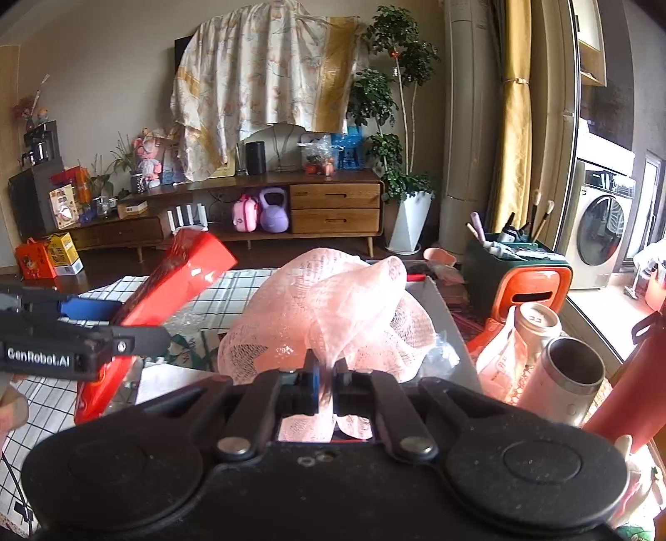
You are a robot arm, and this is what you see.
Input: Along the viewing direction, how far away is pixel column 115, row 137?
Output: Estimated at 1.730 meters.
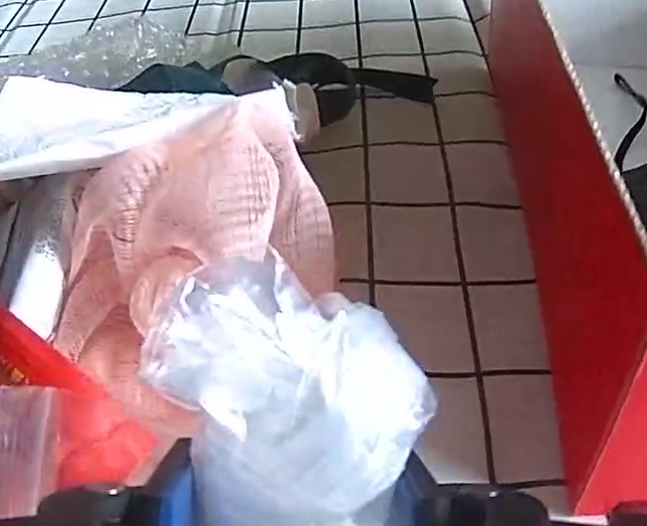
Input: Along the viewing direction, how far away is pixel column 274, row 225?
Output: Estimated at 0.216 meters.
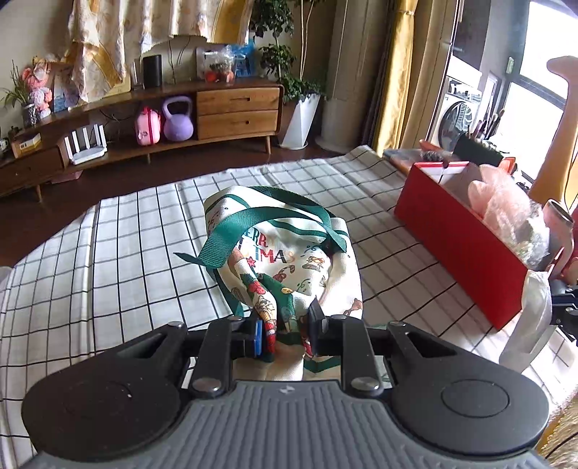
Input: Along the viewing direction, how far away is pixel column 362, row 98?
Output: Estimated at 1.606 meters.
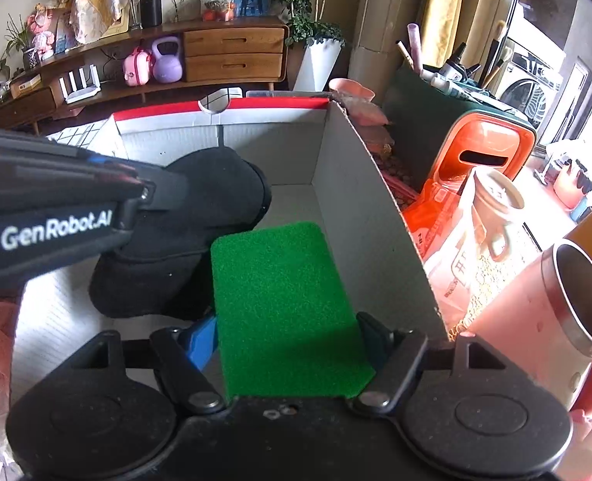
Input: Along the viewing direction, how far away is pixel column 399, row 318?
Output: Estimated at 0.159 meters.
